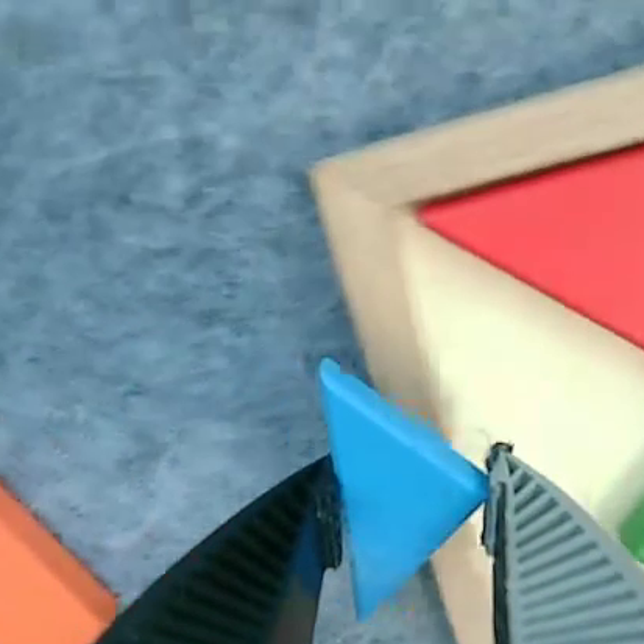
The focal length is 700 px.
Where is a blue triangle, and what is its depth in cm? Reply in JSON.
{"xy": [382, 446], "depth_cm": 11.9}
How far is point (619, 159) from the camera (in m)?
0.108
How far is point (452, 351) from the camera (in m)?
0.128
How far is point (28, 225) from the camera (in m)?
0.124
